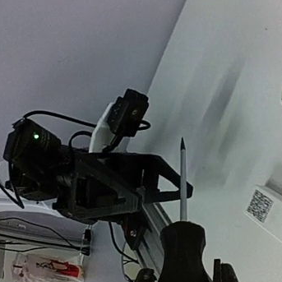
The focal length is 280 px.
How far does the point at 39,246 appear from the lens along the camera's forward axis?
2.489ft

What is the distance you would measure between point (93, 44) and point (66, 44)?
2.60 inches

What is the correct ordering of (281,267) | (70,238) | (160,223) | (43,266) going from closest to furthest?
(281,267) → (160,223) → (43,266) → (70,238)

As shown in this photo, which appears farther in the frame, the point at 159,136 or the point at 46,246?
the point at 46,246

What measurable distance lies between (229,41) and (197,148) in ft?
0.596

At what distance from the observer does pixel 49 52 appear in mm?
613

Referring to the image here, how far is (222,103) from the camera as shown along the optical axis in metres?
0.404

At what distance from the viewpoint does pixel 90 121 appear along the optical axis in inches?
27.50

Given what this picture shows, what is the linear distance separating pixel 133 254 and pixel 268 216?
343 millimetres

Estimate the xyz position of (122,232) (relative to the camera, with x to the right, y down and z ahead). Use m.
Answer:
(-0.043, 0.197, 0.595)

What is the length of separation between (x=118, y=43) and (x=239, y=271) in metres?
0.553

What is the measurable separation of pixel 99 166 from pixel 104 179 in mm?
15

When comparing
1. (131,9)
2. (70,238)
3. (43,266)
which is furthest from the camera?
(70,238)

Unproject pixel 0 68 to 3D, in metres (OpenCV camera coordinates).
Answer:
(-0.331, -0.163, 0.592)

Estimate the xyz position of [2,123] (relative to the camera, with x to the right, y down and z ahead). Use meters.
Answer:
(-0.341, -0.040, 0.637)

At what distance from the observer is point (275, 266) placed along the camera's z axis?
24.7cm

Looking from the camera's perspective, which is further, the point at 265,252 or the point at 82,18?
the point at 82,18

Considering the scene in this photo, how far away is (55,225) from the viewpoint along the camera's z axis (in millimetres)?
778

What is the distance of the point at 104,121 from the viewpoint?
0.338m

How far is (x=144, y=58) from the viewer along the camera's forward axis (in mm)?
681

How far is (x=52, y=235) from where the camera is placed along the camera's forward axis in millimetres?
775

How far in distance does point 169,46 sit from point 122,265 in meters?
0.507

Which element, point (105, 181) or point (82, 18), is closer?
point (105, 181)
